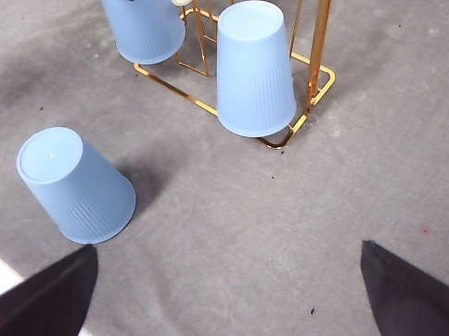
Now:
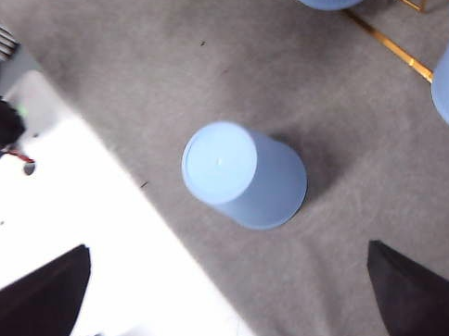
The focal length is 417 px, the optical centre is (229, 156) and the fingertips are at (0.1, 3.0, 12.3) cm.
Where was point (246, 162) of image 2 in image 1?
[74, 151]
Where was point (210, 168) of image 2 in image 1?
[42, 160]
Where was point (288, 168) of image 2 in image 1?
[118, 180]
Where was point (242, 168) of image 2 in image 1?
[71, 155]
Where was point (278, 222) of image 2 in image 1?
[113, 232]
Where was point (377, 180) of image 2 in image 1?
[190, 187]
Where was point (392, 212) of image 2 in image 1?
[203, 206]
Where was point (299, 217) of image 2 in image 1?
[131, 226]
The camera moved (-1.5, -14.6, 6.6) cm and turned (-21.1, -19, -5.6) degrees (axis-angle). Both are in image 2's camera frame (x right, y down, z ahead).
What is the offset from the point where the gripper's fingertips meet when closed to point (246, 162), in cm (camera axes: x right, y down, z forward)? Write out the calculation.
Same point in image 1: (74, 151)
Lens distortion: small
Without the rotation = (74, 151) rotated by (21.1, 19, 5.6) degrees = (223, -15)
Parallax in y = -15 - 162 = -177 px
Pixels from centre = -15 - 156 = -171 px
Depth = (focal length * move down - pixels from centre * move ahead) / parallax = (417 * (-14.6) - (-171) * 6.6) / (-177) = (-6088.2 - (-1128.6)) / (-177) = -4959.6 / (-177) = 28.0 cm
Right of the camera = (x - centre x) * depth / focal length = (246 - 229) * 28.0 / 417 = 1.1 cm
Down from the camera = (y - centre y) * depth / focal length = (162 - 156) * 28.0 / 417 = 0.4 cm
Offset = (right, down, depth) - fingertips = (1.1, 0.4, 28.0) - (0.1, 3.0, 12.3) = (1.0, -2.6, 15.7) cm
Between the fingers? no
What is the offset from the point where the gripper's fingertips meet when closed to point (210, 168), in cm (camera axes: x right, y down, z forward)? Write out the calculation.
Same point in image 1: (42, 160)
Lens distortion: small
Without the rotation = (42, 160) rotated by (21.1, 19, 5.6) degrees = (193, -7)
Parallax in y = -7 - 168 = -175 px
Pixels from centre = -7 - 156 = -163 px
Depth = (focal length * move down - pixels from centre * move ahead) / parallax = (417 * (-14.6) - (-163) * 6.6) / (-175) = (-6088.2 - (-1075.8)) / (-175) = -5012.4 / (-175) = 28.6 cm
Right of the camera = (x - centre x) * depth / focal length = (210 - 229) * 28.6 / 417 = -1.3 cm
Down from the camera = (y - centre y) * depth / focal length = (168 - 156) * 28.6 / 417 = 0.8 cm
Offset = (right, down, depth) - fingertips = (-1.3, 0.8, 28.6) - (0.1, 3.0, 12.3) = (-1.4, -2.2, 16.3) cm
Between the fingers? no
